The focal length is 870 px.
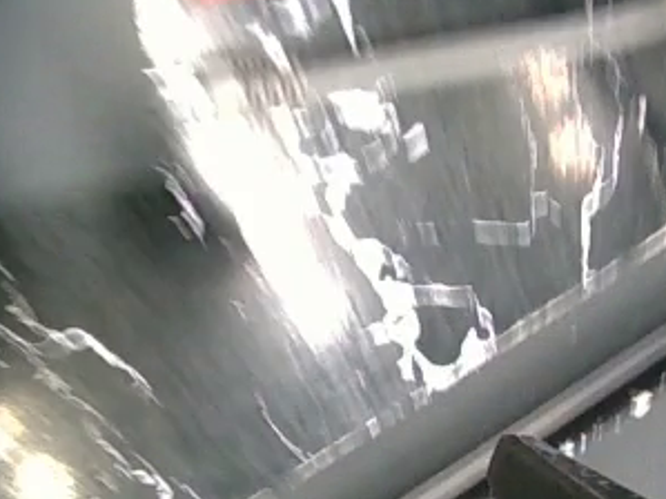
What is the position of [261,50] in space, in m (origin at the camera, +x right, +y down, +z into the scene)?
(-0.016, -0.044, 0.200)

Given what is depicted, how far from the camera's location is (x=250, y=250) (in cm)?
21.0

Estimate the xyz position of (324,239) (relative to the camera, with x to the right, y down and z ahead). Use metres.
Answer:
(-0.003, -0.002, 0.217)

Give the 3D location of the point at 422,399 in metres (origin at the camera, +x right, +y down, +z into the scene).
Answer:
(0.024, 0.042, 0.239)

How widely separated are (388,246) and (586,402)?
0.09m

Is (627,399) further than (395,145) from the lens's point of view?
Yes

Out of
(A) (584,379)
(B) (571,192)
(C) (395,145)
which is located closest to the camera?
(C) (395,145)

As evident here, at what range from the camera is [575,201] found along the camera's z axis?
0.789ft

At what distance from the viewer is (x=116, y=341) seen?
20.4 centimetres

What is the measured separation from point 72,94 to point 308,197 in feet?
0.20

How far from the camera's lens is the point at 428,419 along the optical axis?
9.57 inches

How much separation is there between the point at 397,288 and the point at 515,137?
4.8 cm

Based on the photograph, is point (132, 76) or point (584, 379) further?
point (584, 379)

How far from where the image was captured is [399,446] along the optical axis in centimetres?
24.2

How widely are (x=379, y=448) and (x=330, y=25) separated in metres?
0.11

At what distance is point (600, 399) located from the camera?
26.6 cm

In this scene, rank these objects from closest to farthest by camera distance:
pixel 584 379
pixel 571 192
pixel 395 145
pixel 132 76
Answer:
pixel 132 76
pixel 395 145
pixel 571 192
pixel 584 379

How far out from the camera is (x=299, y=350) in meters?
0.22

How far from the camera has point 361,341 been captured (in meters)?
0.23

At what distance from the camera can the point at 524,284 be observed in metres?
0.24

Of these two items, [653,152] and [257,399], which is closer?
[257,399]

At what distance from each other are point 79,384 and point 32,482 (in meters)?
0.03

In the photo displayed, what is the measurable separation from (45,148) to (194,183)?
3.4cm
